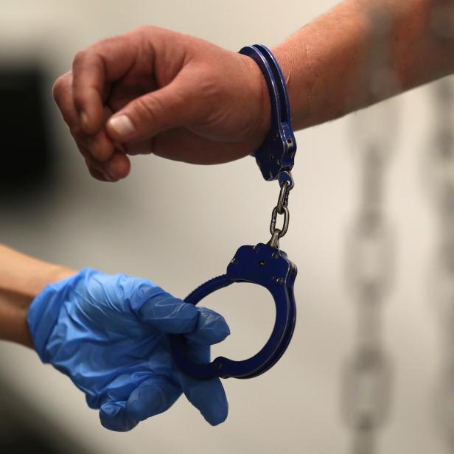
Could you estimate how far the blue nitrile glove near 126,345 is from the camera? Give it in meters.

Depth: 0.632 m.

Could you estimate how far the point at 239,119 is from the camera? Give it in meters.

Depth: 0.568 m.

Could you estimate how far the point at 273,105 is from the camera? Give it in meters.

Depth: 0.565 m.

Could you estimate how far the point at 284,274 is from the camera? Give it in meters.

Depth: 0.526 m.

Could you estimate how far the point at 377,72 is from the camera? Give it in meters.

Depth: 0.467 m.

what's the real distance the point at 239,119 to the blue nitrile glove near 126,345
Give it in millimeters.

It comes to 173 mm.

